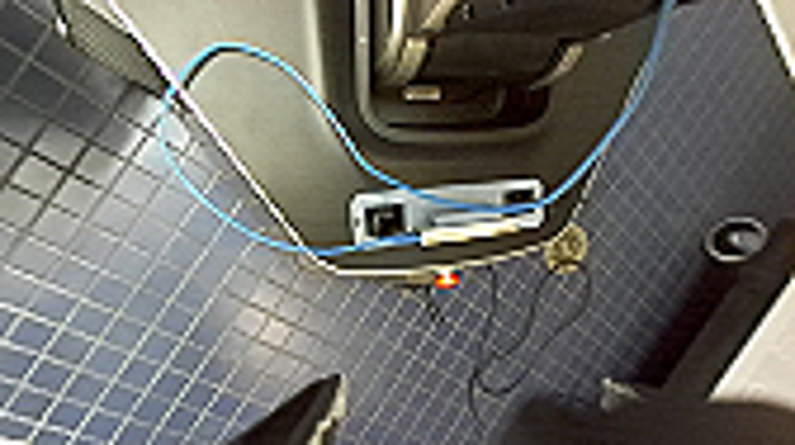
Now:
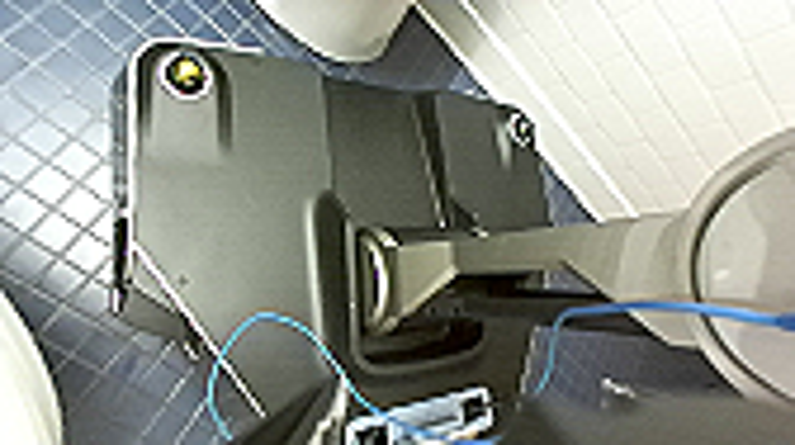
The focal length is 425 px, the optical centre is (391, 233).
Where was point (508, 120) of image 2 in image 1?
out of view
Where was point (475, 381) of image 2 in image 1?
[528, 172]
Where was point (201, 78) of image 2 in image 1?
out of view
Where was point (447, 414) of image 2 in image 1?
[482, 203]
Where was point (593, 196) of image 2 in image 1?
out of view
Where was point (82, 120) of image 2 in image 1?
out of view
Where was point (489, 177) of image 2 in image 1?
out of view
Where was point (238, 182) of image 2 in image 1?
out of view
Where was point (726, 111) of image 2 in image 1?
out of view
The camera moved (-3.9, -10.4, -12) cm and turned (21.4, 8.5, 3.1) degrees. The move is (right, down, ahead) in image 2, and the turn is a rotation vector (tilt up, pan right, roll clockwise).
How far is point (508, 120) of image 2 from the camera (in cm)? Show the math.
Same point in image 1: out of view, so can't triangulate
Estimated depth ≈ 74.1 cm
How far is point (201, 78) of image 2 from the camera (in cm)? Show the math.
Same point in image 1: out of view, so can't triangulate
Estimated depth ≈ 48.6 cm
